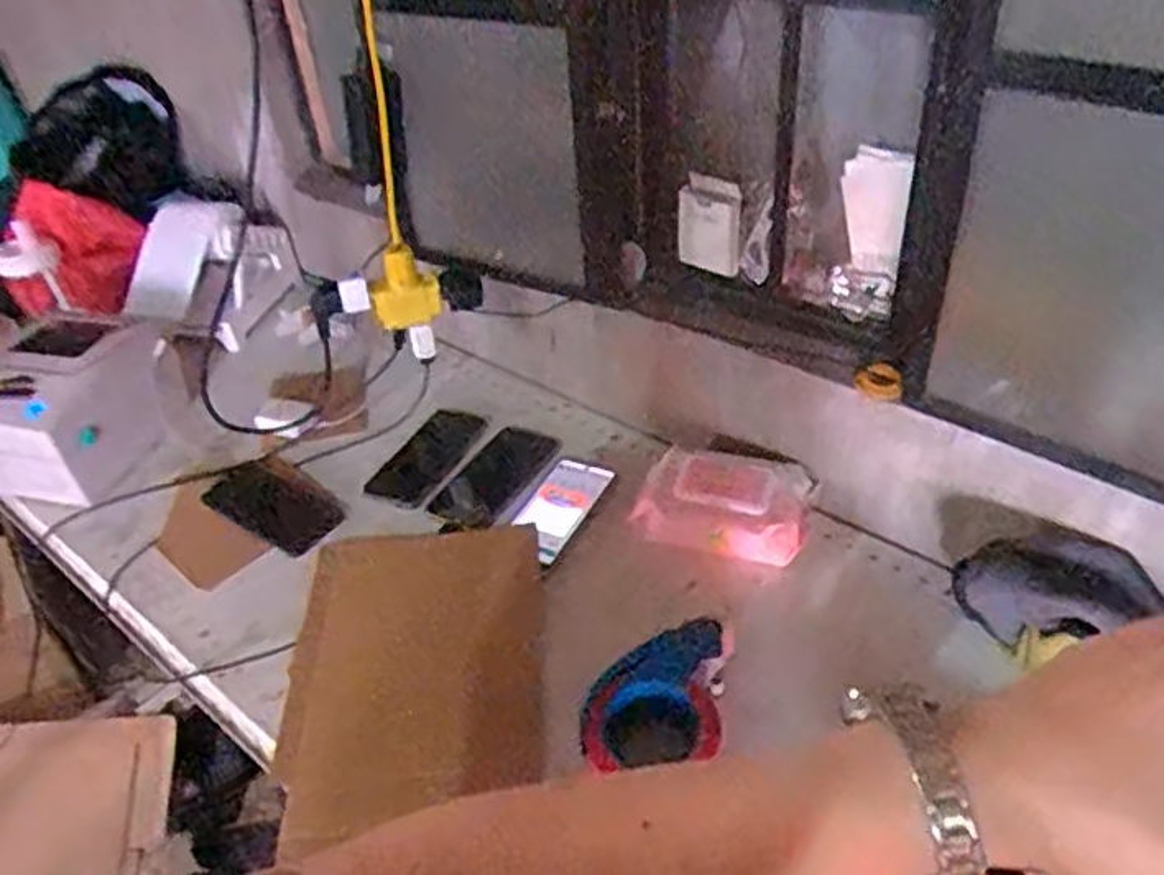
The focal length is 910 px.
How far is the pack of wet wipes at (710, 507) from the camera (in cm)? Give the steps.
Edges: (638, 492), (805, 531)
Physical size ≈ 17.9 cm
Size in pixels = sqrt((805 - 638)^2 + (531 - 492)^2) = 171 px
Depth = focal length * physical size / size in pixels = 910 * 17.9 / 171 = 95.3 cm
